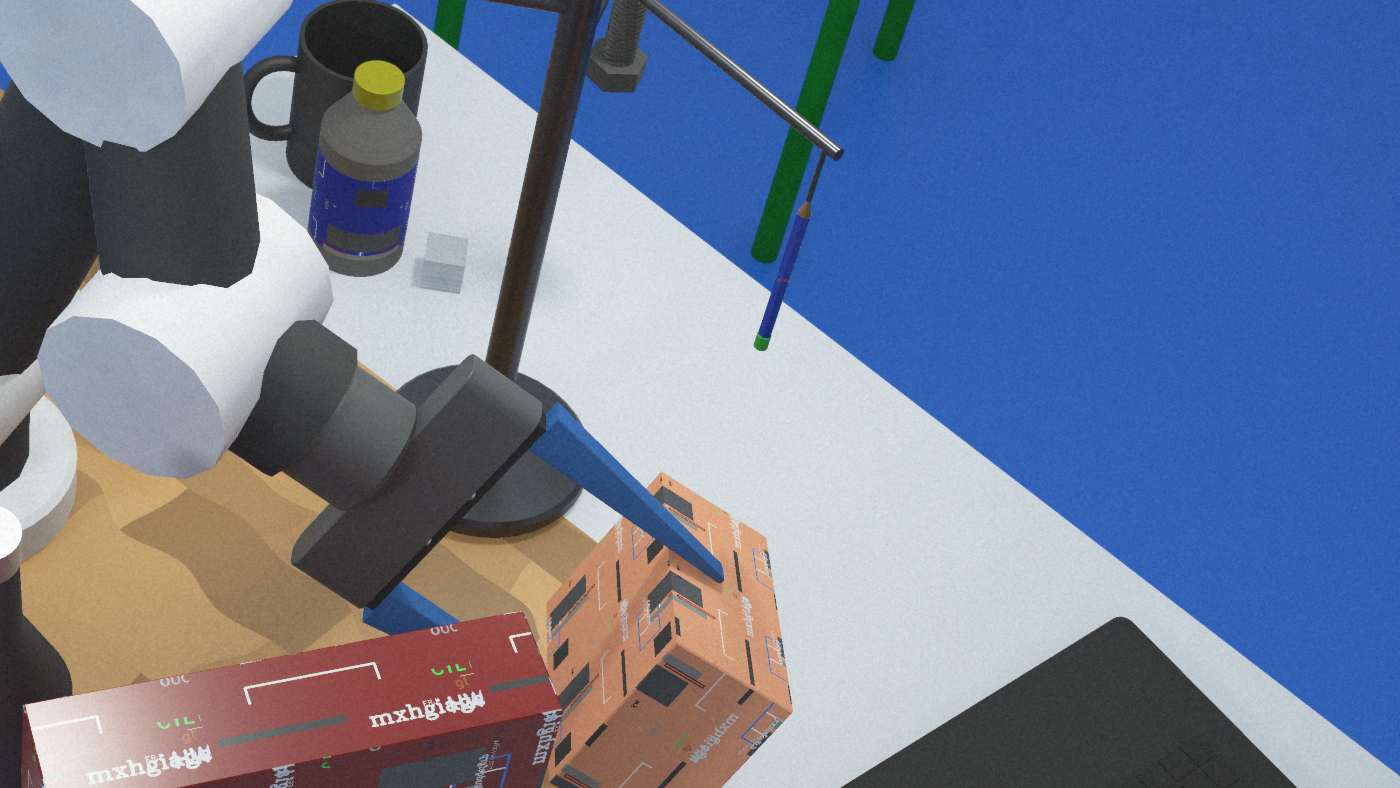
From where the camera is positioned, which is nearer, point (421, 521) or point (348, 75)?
point (421, 521)

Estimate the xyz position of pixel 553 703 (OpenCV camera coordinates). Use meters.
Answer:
(-0.061, 0.128, 1.051)

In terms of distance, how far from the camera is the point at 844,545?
153.0cm

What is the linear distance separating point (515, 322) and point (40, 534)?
286 millimetres

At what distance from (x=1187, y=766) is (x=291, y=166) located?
68.0cm

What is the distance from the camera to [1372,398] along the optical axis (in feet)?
8.68

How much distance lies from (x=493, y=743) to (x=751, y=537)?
0.31 metres

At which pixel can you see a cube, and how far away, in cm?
[444,263], 158.1 cm

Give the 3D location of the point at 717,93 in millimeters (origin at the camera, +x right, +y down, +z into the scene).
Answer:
(19, -327, 2754)

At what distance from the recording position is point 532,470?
1499 millimetres

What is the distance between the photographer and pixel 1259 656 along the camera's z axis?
2379 mm

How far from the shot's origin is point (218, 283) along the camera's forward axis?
113.4cm

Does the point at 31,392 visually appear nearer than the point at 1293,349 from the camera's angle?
Yes

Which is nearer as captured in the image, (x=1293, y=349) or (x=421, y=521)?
(x=421, y=521)

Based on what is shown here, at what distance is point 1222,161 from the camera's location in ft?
9.37

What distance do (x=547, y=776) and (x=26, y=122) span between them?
460 mm

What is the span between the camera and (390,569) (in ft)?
4.04

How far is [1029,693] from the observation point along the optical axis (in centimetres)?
146.8

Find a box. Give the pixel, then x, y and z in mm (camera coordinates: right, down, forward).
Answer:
[666,655], at (-16, 123, 1186)
